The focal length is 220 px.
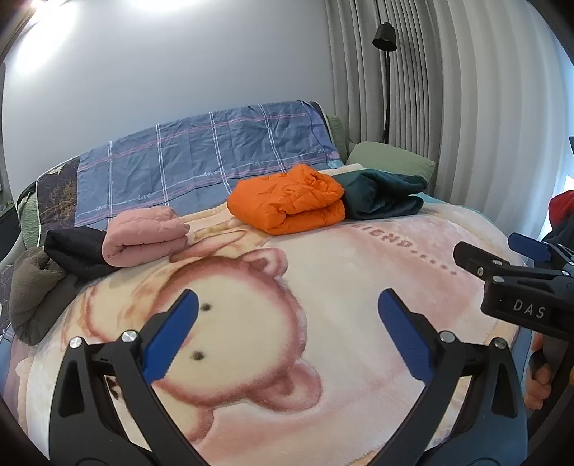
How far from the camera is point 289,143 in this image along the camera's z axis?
1.22m

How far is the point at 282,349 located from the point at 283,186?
345 mm

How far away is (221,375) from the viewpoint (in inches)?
7.75

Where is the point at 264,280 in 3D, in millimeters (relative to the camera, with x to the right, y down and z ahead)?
(-36, 78, 320)

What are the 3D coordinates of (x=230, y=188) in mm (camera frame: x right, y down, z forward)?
(-279, -188, 1026)

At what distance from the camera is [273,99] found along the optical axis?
1.35 m

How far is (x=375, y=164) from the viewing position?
1.14 meters

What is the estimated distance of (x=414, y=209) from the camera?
54.3 centimetres

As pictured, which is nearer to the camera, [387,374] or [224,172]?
[387,374]

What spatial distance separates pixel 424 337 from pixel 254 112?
1.36 m

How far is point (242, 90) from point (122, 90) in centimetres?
81.0

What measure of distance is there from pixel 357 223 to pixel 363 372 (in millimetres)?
333

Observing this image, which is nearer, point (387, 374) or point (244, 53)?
point (387, 374)

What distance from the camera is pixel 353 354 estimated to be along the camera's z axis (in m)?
0.20

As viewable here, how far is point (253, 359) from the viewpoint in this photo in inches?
8.37

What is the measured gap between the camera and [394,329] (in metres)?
0.09

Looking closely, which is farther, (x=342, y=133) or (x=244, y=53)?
(x=342, y=133)

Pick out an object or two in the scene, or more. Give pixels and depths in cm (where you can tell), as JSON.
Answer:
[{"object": "blue checked sheet", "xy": [201, 161], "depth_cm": 106.7}, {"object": "pink padded jacket", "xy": [143, 236], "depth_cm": 42.8}, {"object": "black garment", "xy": [73, 251]}, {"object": "brown fleece", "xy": [32, 290]}]
